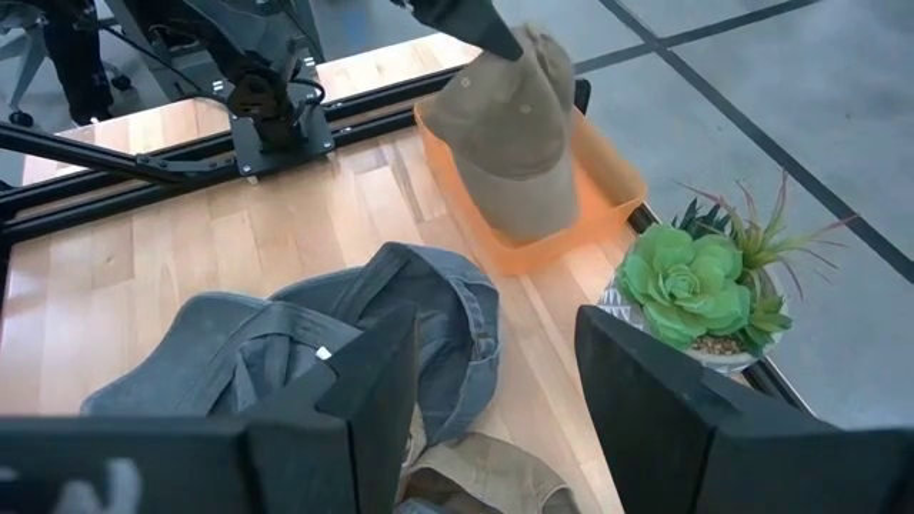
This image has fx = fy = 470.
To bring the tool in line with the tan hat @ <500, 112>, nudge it right.
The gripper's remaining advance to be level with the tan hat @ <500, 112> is 38.6 centimeters.
